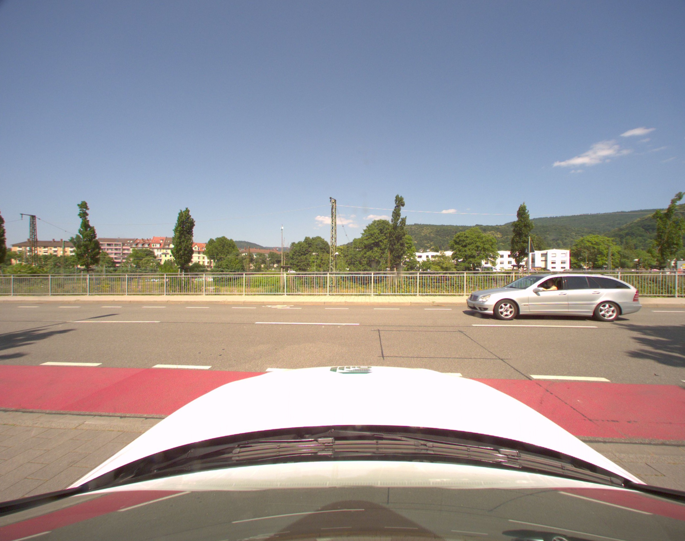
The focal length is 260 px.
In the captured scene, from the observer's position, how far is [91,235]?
17522mm

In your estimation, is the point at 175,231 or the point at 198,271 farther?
the point at 198,271

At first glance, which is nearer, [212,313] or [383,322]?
[383,322]

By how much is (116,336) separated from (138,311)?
15.0ft

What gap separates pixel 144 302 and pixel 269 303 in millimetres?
6526

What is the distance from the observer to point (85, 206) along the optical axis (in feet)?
56.4

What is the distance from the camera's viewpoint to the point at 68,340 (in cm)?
579

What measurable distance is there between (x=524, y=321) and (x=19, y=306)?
2095cm

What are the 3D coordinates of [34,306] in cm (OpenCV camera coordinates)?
(-1460, 172, 1196)

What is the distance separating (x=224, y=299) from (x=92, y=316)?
498cm

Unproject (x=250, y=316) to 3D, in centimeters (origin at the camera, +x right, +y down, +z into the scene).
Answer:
(-327, 158, 870)

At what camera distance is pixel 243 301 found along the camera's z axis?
41.2ft

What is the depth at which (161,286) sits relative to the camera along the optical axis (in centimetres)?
1707

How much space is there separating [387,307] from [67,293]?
66.9 ft

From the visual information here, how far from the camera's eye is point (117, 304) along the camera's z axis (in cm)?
1250

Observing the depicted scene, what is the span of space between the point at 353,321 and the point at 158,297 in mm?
12751

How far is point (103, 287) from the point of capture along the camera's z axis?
1797 centimetres

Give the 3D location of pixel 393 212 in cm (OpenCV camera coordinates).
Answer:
(282, -342, 1577)

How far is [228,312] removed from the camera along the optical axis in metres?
9.34

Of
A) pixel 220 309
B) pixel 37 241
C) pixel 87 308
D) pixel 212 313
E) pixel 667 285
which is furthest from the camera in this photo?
pixel 37 241

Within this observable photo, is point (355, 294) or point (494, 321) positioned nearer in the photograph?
point (494, 321)

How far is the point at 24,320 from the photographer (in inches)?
324

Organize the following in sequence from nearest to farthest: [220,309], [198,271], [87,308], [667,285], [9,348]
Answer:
[9,348]
[220,309]
[87,308]
[667,285]
[198,271]
